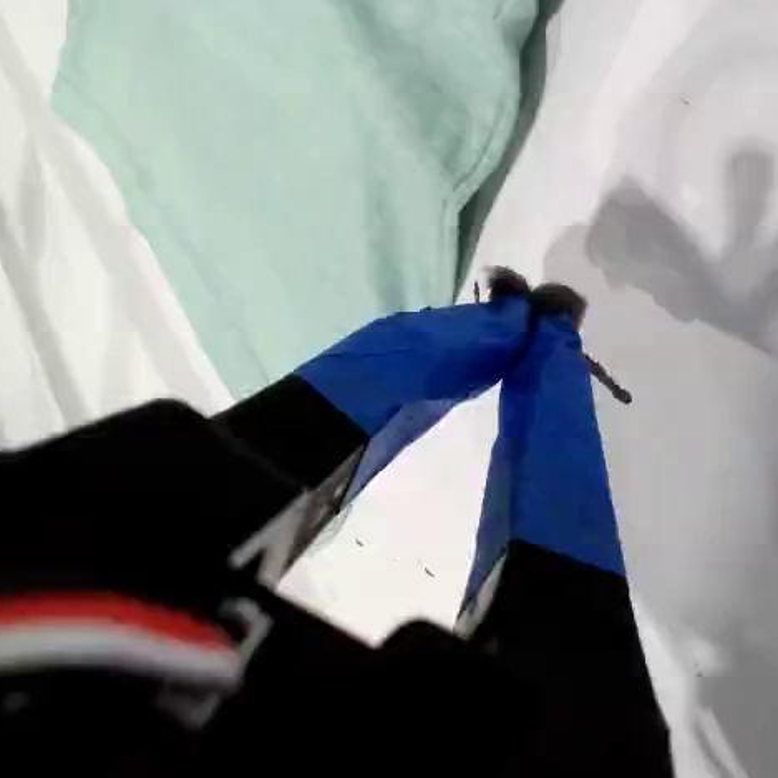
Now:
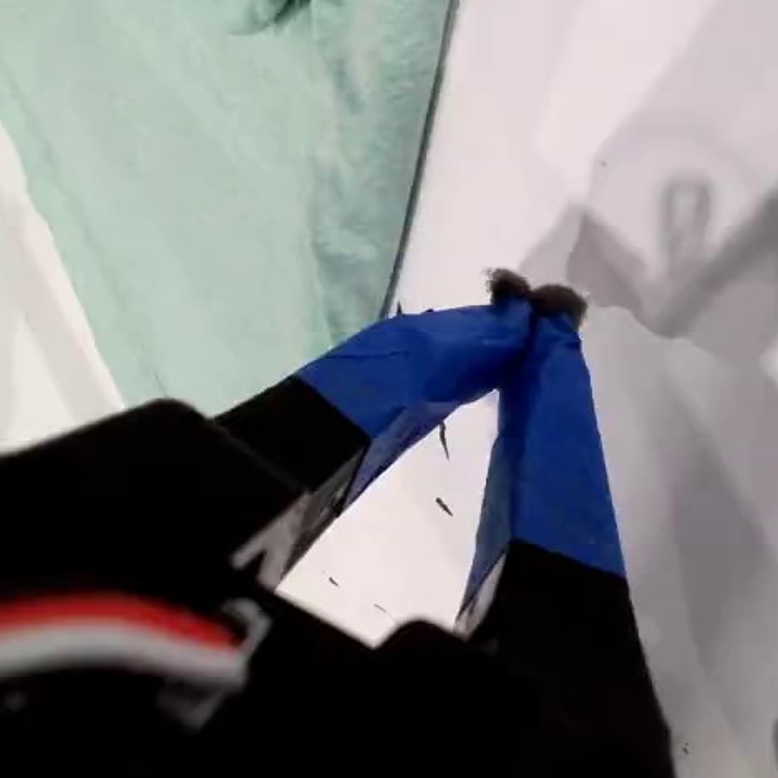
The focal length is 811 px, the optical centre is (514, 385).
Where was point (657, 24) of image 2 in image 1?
out of view
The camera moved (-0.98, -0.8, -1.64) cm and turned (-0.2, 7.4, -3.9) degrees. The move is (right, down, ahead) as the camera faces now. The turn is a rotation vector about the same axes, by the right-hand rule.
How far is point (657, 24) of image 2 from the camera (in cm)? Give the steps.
In image 1: out of view, so can't triangulate
Estimated depth ~ 15.0 cm
